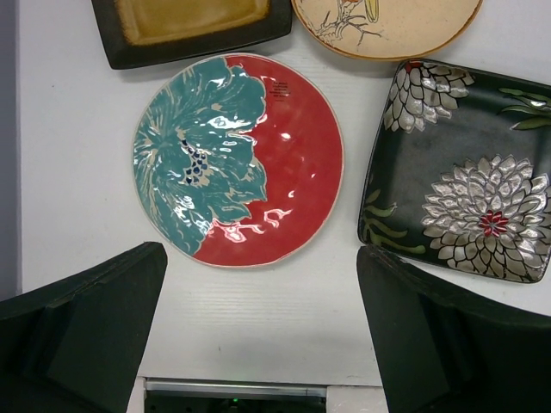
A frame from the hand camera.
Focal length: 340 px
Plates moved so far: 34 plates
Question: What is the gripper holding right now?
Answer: Nothing

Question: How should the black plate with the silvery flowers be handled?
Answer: Grip it gently by its edge and set it down softly so it doesn't chip or get scratched.

Question: What is the distance between the spot at pixel (137, 234) and the beige round plate seen at (387, 21), measured point to point? Tell me briefly.
Answer: Roughly 34.6 centimetres in a straight line.

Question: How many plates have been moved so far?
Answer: So far, 34 plates have been moved.

Question: Of the beige round plate seen at (387, 21) and the spot at pixel (123, 342), which lies nearer to the camera? Tell me briefly.
Answer: Pretty sure it's the spot at pixel (123, 342).

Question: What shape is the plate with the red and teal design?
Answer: Round

